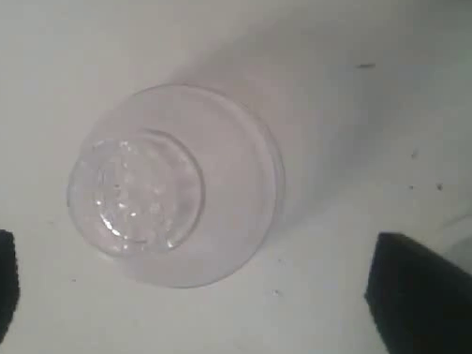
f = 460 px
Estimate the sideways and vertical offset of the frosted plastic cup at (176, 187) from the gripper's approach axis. 0.6 centimeters to the left and 2.8 centimeters down
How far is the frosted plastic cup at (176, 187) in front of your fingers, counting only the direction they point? roughly 9.2 centimeters
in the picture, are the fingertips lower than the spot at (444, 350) no
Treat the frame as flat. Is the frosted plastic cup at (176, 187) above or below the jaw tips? above
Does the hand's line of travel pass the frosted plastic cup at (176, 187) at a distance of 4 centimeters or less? yes
